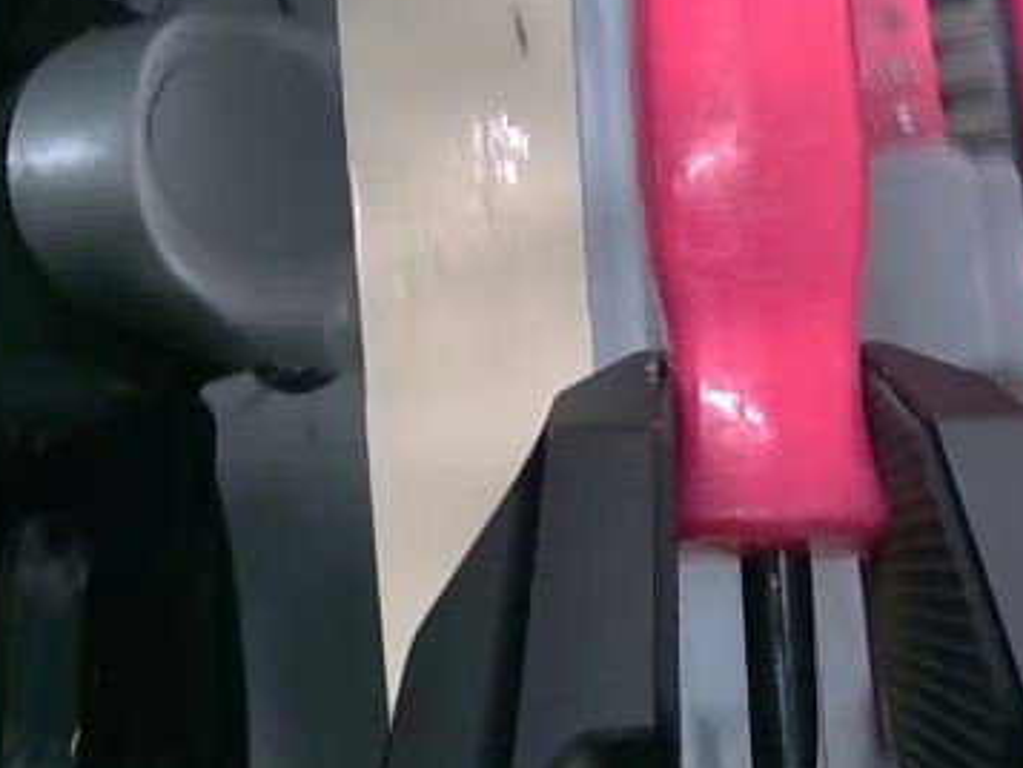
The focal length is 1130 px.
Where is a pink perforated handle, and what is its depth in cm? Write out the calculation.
Location: (749, 124)
Edge pixels: (638, 122), (855, 110)
Span in pixels = √((855 − 638)² + (122 − 110)²) = 217 px
Physical span ≈ 1.8 cm
Distance from the camera = focal length × physical span ÷ span in pixels = 1130 × 1.8 ÷ 217 = 9.4 cm
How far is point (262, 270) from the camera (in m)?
0.280
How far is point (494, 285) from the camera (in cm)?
18.8
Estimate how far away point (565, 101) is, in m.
0.192
